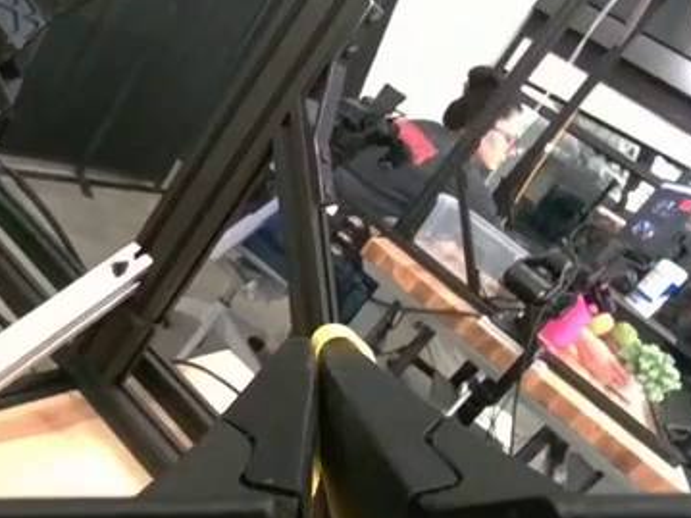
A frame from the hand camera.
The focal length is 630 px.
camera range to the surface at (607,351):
5.8 feet
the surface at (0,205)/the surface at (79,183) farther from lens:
the surface at (79,183)
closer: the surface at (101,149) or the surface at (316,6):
the surface at (316,6)
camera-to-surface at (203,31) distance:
9.5 feet
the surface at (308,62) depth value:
1.1 feet
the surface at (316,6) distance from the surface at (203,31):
9.2 feet
